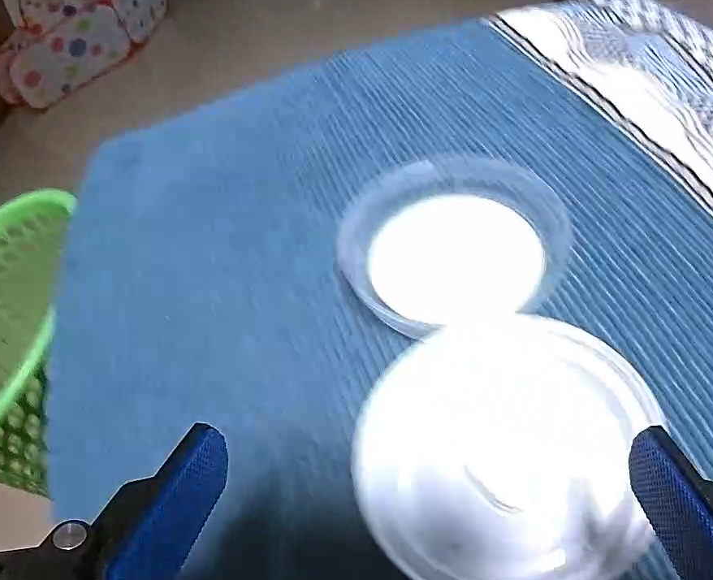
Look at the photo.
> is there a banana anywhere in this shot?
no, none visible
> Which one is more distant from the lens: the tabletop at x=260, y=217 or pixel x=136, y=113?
pixel x=136, y=113
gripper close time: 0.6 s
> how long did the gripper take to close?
0.6 s
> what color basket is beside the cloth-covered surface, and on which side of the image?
a green one, on the left
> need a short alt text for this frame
Gripper over a bowl and white round lid on blue fabric
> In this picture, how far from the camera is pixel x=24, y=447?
approx. 29.6cm
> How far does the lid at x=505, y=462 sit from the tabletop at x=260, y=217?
approx. 17.6cm
